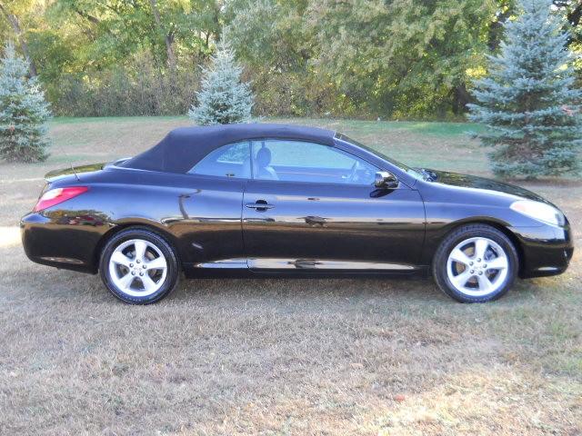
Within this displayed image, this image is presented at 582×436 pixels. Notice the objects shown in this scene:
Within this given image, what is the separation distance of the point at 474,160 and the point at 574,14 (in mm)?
15651

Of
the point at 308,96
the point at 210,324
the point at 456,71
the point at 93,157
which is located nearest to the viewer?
the point at 210,324

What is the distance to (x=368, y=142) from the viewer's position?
2164 centimetres

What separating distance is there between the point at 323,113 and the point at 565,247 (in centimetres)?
2693

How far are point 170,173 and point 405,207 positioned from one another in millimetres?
1915

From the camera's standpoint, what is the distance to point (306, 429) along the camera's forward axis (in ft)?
10.0

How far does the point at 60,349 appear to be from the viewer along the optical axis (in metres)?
4.15

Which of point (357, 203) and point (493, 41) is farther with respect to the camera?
point (493, 41)

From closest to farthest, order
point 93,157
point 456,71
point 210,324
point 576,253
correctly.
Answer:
point 210,324, point 576,253, point 93,157, point 456,71

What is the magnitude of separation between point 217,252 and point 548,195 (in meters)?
7.39

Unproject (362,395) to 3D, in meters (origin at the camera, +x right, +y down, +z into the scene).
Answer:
(0.39, 0.97, 3.38)

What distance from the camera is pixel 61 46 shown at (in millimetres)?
45344

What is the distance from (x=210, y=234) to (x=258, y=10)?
28.5 m

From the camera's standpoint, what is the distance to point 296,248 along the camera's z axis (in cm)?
492

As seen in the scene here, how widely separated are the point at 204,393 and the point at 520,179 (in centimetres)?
1043

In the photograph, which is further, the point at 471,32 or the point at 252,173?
the point at 471,32

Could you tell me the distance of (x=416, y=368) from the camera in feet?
12.1

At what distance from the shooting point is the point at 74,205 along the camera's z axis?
16.6ft

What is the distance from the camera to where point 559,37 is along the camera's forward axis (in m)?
11.3

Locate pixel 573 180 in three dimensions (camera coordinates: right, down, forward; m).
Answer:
(5.65, -0.75, 12.41)

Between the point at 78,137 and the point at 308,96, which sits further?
the point at 308,96

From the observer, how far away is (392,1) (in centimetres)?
2502

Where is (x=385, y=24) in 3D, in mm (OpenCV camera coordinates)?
(3882, -7971, 25609)
